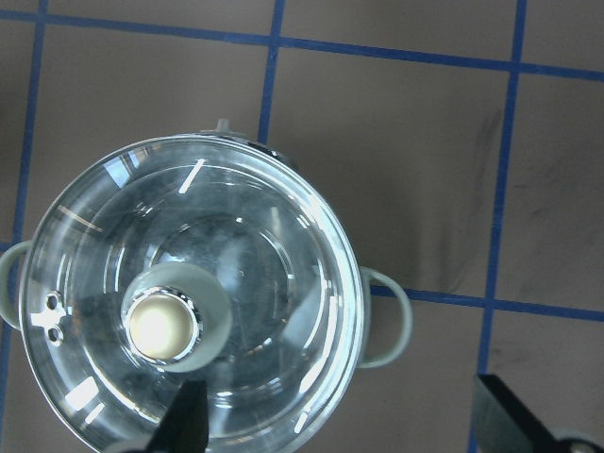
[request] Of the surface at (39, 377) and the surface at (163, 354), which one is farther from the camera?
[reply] The surface at (39, 377).
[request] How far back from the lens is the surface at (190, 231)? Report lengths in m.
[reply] 0.379 m.
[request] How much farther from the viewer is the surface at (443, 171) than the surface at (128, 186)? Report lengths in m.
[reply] 0.110 m.
